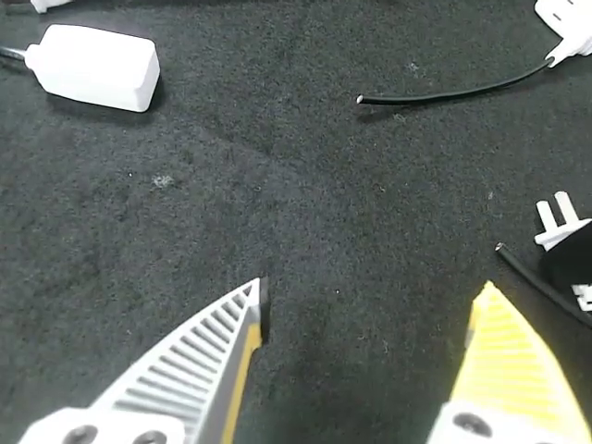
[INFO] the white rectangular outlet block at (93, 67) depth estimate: 18cm.
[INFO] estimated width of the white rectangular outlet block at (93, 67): 3cm.
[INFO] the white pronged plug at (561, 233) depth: 19cm.
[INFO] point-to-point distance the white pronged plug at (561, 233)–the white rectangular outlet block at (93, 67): 22cm.
